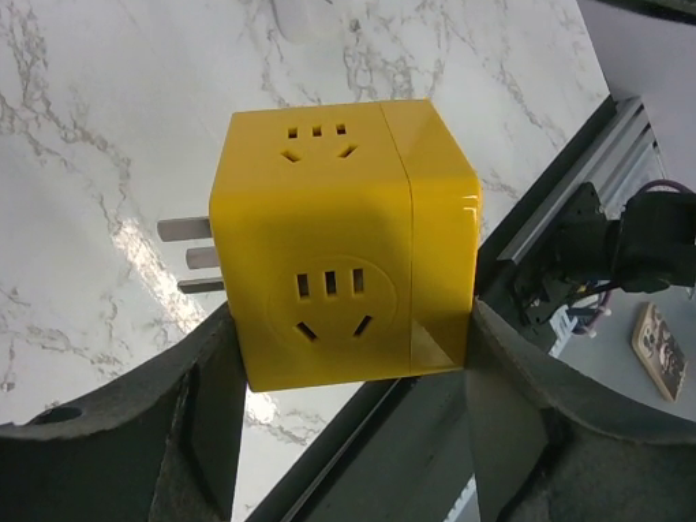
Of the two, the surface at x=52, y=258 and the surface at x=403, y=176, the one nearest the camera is the surface at x=403, y=176.
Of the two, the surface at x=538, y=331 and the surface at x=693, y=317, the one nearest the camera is the surface at x=538, y=331.
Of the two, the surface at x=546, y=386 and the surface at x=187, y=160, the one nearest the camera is the surface at x=546, y=386.
